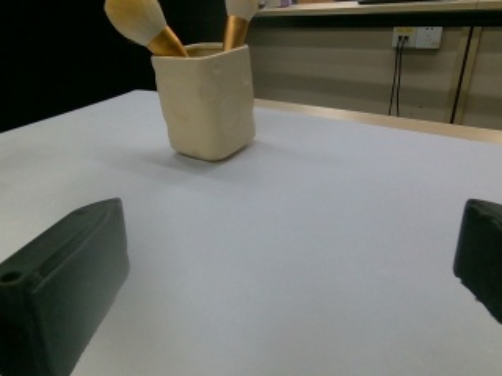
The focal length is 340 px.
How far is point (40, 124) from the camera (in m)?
0.53
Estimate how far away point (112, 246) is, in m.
0.08
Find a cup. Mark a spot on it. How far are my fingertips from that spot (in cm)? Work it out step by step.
Where the fingertips would meet: pixel (286, 213), depth: about 11.2 cm
Cup: pixel (203, 80), depth: about 31.6 cm
Ahead = object depth - fingertip depth = 31.6 - 11.2 = 20.4 cm
Right of the fingertips: about -6.1 cm
Down from the fingertips: about -10.8 cm
Total distance = sqrt(ahead^2 + right^2 + down^2) = sqrt(20.4^2 + (-6.1)^2 + (-10.8)^2) = 23.9 cm
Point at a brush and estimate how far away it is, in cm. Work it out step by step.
Pixel: (137, 18)
Edges: (129, 38), (164, 17)
Size in the image = sqrt((164 - 129)^2 + (38 - 17)^2) = 41 px
True size: about 3.9 cm
Depth = focal length * true size / size in the image = 340 * 3.9 / 41 = 32.3 cm
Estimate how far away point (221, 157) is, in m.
0.36
